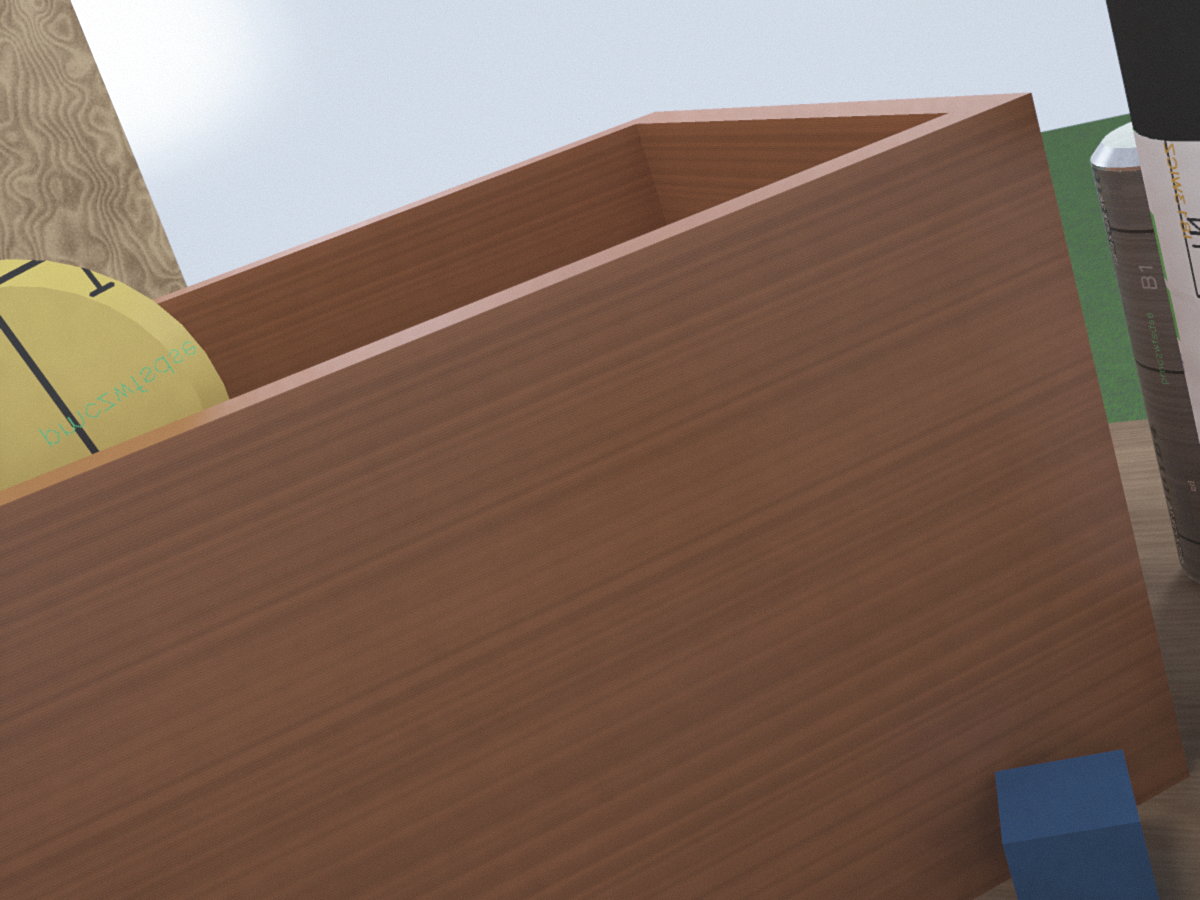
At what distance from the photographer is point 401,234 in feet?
1.584

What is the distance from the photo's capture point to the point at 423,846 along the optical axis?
12.41 inches

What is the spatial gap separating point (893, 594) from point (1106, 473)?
0.194ft

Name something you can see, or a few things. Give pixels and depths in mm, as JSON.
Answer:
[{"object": "block", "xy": [1074, 830], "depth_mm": 333}]

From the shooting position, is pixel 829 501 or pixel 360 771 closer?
pixel 360 771

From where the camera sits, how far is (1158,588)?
1.565 feet

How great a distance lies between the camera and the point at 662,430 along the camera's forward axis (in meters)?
0.318

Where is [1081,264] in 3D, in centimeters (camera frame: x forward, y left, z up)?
(331.3, -99.8, 38.5)

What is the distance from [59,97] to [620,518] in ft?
1.857

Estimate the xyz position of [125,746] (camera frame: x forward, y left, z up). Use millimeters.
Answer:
(290, 86, -54)

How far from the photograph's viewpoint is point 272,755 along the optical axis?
300 mm

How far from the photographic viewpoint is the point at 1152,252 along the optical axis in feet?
1.395

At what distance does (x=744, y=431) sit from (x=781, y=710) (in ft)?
0.203

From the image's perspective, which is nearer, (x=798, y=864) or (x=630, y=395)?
(x=630, y=395)

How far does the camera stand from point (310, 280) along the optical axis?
475 millimetres

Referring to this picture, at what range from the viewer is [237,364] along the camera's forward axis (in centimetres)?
47.2

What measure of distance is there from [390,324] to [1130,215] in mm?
215

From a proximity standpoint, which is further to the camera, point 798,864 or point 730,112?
point 730,112
